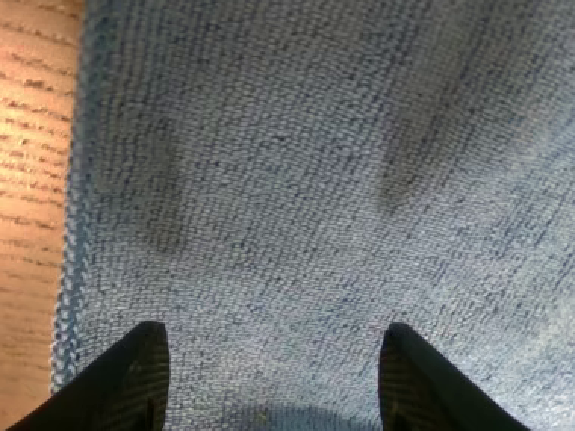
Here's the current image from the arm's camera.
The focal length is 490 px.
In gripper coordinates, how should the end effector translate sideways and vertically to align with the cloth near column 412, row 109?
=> right: 3.2 cm / up: 3.8 cm
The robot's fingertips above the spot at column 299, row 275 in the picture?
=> no
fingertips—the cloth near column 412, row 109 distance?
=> approximately 5.8 cm
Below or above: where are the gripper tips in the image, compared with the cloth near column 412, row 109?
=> below
